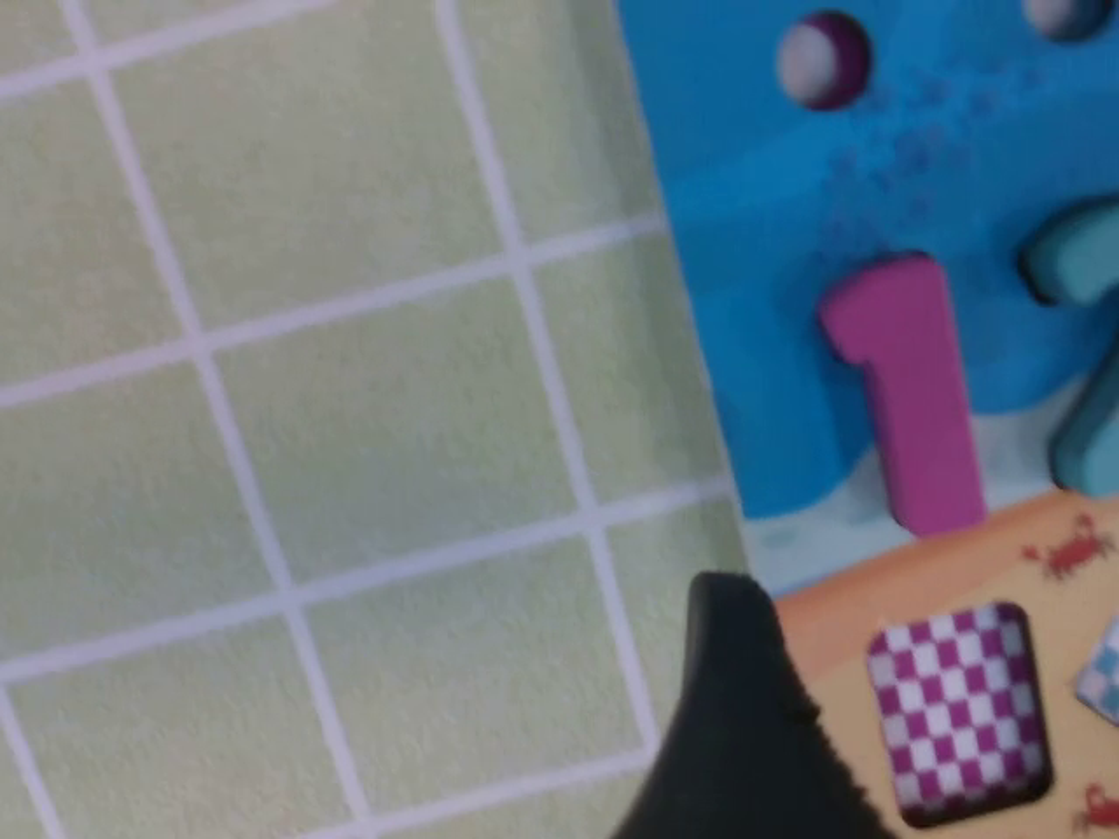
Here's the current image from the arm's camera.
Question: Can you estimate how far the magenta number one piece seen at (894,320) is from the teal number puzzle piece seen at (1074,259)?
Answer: ~0.024 metres

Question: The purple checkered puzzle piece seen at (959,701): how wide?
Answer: ~0.023 metres

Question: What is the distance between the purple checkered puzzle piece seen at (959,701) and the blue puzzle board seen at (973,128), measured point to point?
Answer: ~0.084 metres

